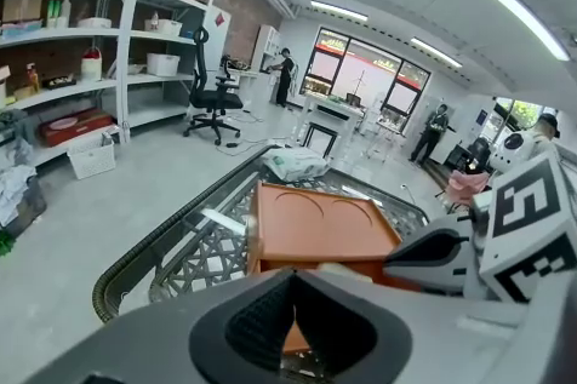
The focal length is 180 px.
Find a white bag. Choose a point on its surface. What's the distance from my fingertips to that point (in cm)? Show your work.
Where the fingertips would meet: at (299, 261), depth ≈ 11.0 cm
White bag: at (296, 164), depth ≈ 46.7 cm
Ahead = object depth − fingertip depth = 46.7 − 11.0 = 35.7 cm
Right of the fingertips ≈ 1.6 cm
Down from the fingertips ≈ -8.8 cm
Distance = √(ahead² + right² + down²) = √(35.7² + 1.6² + (-8.8)²) = 36.8 cm
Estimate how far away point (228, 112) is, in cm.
308.7
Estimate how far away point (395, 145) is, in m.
4.757
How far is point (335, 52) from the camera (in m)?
4.523
